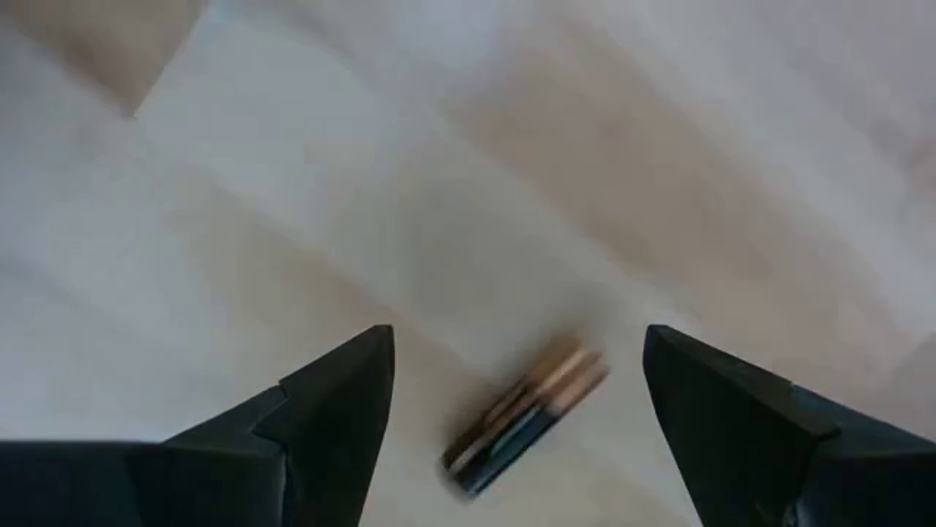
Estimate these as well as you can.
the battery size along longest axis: 2.0 inches
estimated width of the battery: 0.6 inches
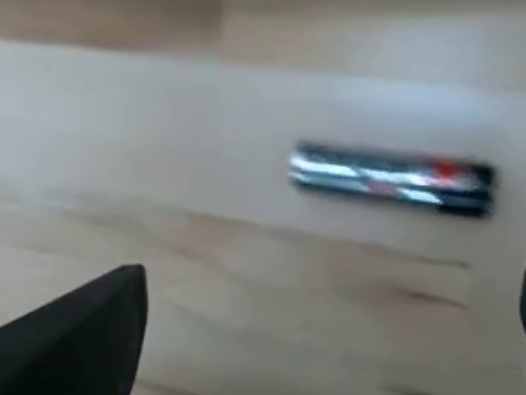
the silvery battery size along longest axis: 2.1 inches
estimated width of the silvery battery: 0.5 inches
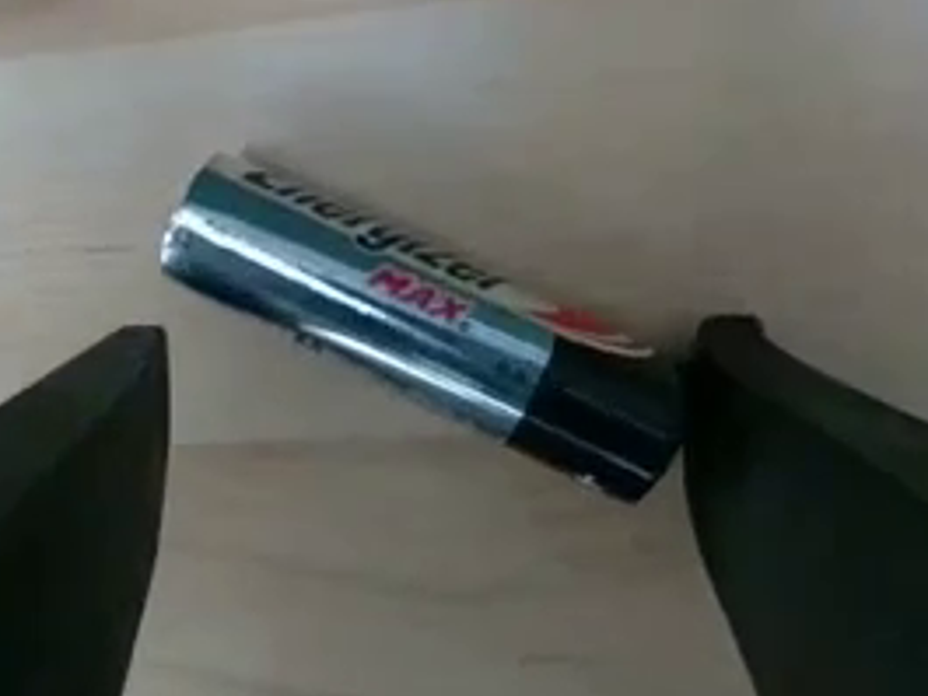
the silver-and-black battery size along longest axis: 1.9 inches
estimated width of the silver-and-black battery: 0.5 inches
